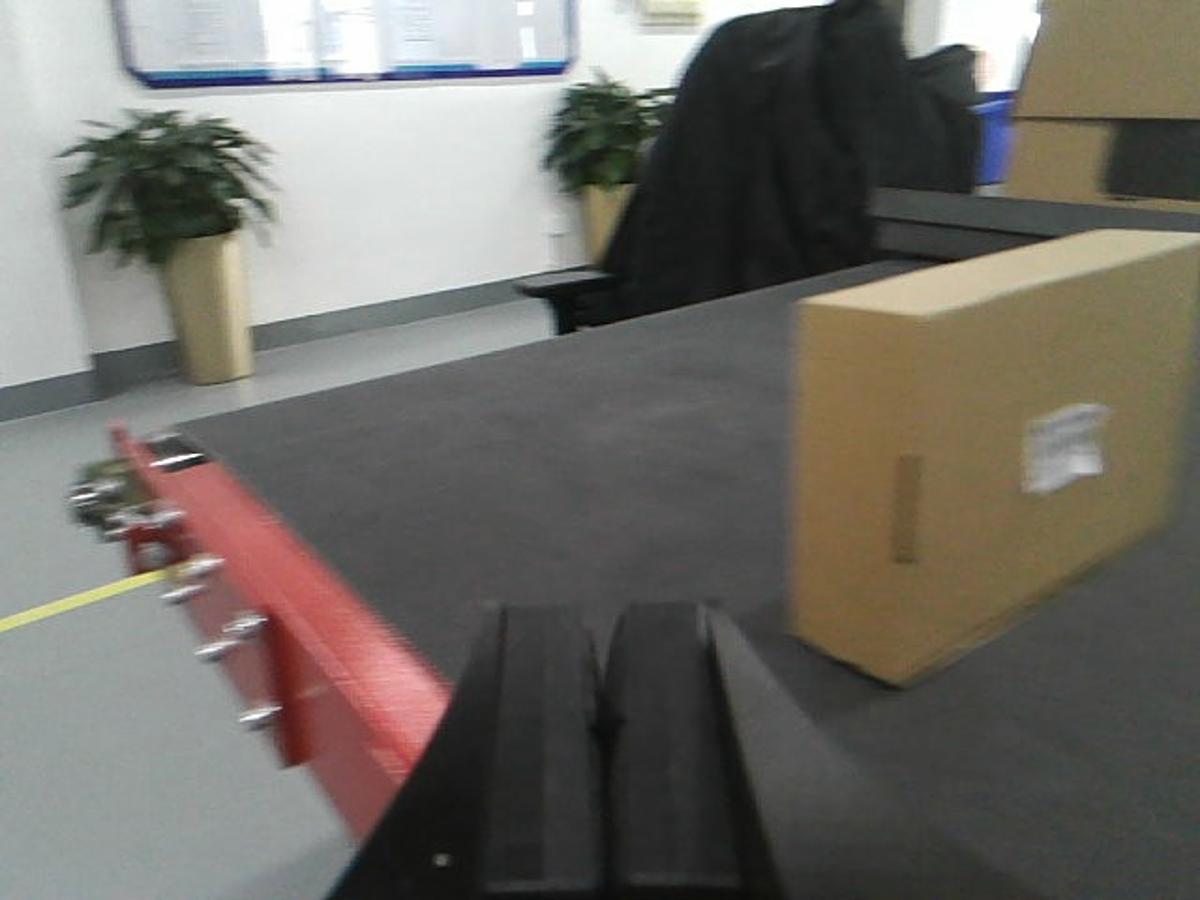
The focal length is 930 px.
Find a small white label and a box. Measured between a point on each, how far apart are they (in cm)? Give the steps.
Small white label: pixel (1064, 450), depth ≈ 41.1 cm
Box: pixel (994, 402), depth ≈ 35.9 cm
Gap in the image plane ≈ 5.6 cm
Depth gap = 41.1 - 35.9 = 5.2 cm
Straight-line distance = sqrt(gap in the image plane^2 + depth gap^2) = sqrt(5.6^2 + 5.2^2) = 7.6 cm
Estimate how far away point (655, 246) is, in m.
1.78
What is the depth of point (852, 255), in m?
1.50
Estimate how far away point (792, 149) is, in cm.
157.7
